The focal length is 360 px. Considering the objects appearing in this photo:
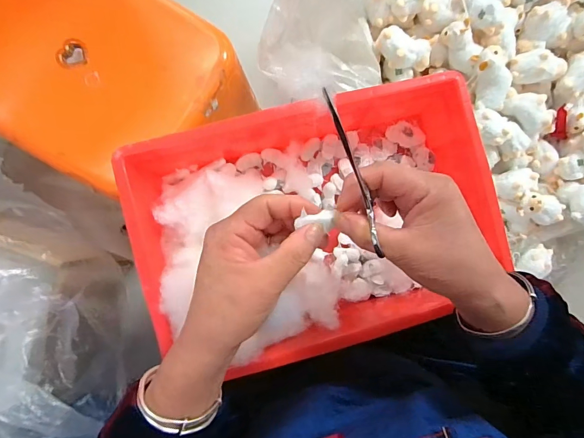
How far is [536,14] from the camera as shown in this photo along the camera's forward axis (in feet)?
2.401

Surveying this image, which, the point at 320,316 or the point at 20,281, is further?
the point at 20,281

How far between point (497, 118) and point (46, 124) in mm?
832

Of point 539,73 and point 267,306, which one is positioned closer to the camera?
point 267,306

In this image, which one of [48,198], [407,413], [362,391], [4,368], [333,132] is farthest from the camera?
[48,198]

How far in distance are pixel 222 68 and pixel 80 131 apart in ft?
0.828

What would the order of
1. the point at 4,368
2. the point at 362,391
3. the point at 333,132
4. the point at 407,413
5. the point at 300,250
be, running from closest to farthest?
the point at 300,250 < the point at 407,413 < the point at 362,391 < the point at 333,132 < the point at 4,368

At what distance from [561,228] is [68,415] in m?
1.004

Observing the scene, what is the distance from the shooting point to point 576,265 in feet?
2.582

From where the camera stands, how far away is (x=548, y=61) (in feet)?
2.366

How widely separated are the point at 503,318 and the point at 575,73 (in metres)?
0.781

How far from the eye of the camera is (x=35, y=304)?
559mm

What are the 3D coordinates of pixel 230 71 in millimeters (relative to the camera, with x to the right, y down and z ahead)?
(-102, -248, 615)

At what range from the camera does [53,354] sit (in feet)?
1.863

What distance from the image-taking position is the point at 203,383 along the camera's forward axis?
0.888 feet

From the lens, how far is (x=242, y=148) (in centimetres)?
44.2

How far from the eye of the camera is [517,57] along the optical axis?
740mm

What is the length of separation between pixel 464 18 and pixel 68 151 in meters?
0.794

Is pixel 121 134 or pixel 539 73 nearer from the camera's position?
pixel 121 134

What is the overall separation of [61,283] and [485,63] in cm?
85.0

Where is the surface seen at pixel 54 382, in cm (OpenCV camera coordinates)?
(-34.1, 23.7, 55.2)

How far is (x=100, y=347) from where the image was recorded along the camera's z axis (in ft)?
1.973

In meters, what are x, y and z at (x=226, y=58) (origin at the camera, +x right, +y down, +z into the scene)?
(-0.106, -0.266, 0.610)
